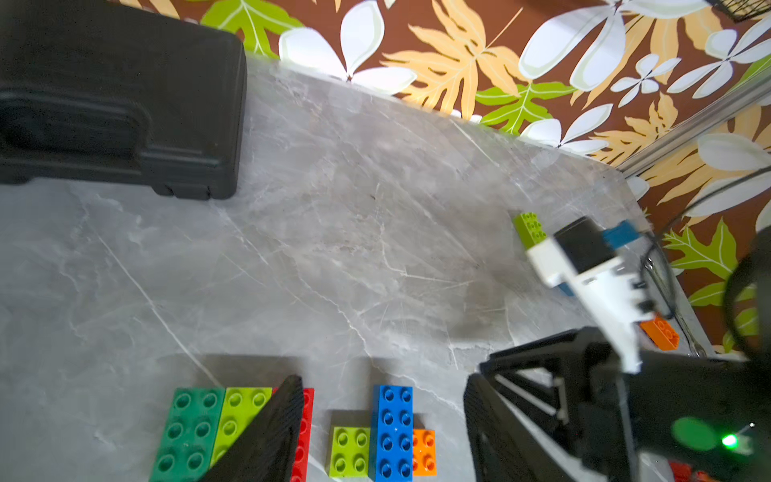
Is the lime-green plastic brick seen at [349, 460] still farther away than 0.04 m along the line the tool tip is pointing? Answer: Yep.
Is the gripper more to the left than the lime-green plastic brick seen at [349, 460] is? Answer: Nope.
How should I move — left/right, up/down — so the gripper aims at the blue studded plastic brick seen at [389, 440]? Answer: 0.005 m right and 0.148 m down.
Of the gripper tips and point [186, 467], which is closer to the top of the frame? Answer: The gripper tips.
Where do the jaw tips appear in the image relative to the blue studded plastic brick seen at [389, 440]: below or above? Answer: Above.
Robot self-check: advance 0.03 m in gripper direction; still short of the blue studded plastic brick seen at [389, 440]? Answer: Yep.
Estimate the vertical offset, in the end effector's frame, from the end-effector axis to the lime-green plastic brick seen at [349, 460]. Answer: 0.164 m down.
